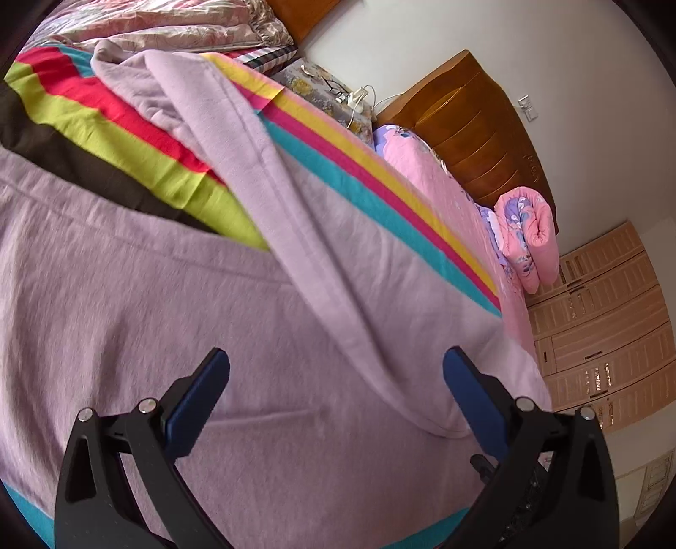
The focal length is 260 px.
### Estimate how far from the lens the spot at pixel (359, 263) is. [cm] Round it.
22

### Tell me the distance between the camera and the spot at pixel (317, 328). [cm] Round it.
19

### does the spot at pixel (301, 217) sit closer to the lens than the spot at pixel (498, 147) does
True or false?
true

### Distance from camera: which is greater, the spot at pixel (376, 422) or the spot at pixel (152, 331)?
spot at pixel (376, 422)

### What's the distance to the spot at pixel (316, 134) from the camera position, in cm? Round it.
31

